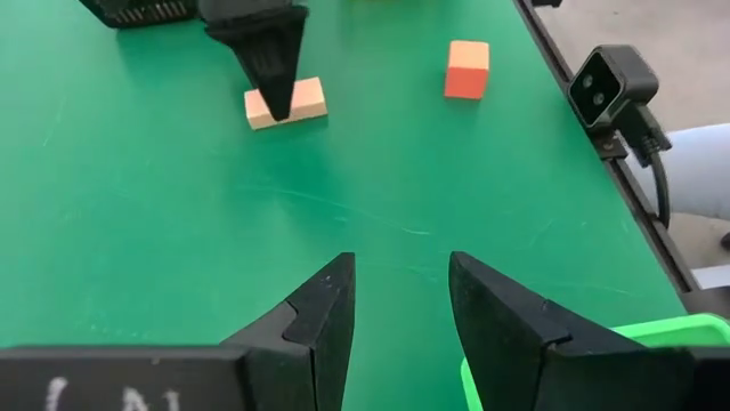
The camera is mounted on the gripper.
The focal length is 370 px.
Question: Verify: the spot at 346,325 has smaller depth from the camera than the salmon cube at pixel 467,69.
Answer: Yes

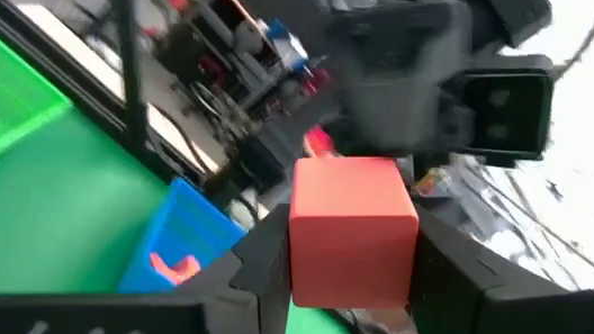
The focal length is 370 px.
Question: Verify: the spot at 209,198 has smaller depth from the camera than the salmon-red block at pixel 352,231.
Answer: No

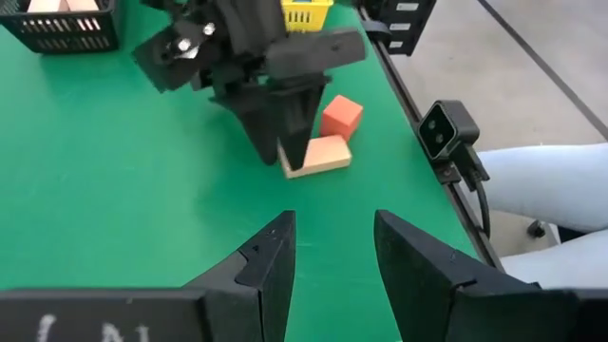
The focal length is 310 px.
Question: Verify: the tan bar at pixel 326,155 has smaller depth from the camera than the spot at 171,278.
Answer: No

